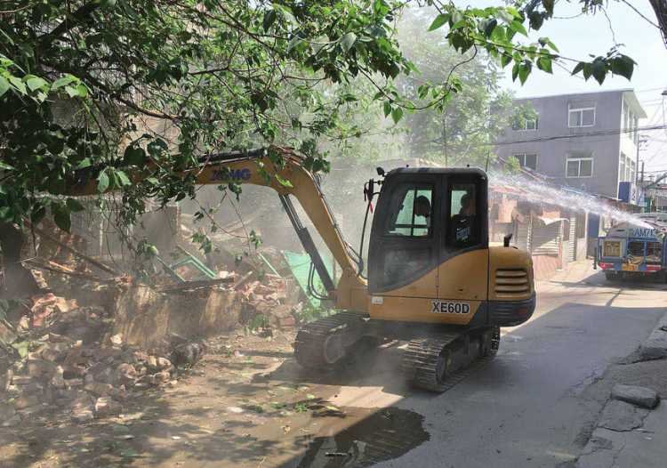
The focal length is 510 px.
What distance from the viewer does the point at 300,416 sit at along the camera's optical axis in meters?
5.80

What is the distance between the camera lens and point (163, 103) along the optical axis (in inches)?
244

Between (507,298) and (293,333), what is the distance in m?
4.48

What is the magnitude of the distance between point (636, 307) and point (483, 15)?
495 inches

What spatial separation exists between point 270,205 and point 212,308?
8.09 m

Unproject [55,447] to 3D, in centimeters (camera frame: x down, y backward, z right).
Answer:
(199, -480, -260)

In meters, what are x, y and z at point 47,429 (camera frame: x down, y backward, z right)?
(1.98, -5.20, -2.90)

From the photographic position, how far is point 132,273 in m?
10.3

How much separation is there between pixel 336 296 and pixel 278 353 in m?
1.57

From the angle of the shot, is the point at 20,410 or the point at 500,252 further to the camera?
the point at 500,252

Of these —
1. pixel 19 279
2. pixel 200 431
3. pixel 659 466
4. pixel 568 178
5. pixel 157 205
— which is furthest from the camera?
pixel 568 178

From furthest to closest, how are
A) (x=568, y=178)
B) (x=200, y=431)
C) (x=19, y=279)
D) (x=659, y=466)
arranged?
(x=568, y=178) → (x=19, y=279) → (x=200, y=431) → (x=659, y=466)

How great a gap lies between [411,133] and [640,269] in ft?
37.7

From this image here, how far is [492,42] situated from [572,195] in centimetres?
2307

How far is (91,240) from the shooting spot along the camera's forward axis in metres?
12.0

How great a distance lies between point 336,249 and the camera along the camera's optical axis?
771 cm

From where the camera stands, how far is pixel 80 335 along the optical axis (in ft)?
24.0

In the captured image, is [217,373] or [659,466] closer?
[659,466]

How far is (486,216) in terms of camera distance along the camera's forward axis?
689 centimetres

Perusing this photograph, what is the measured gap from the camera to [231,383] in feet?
22.8

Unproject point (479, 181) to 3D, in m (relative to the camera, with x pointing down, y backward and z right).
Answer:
(-0.71, -6.93, 1.97)

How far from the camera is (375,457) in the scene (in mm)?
4859
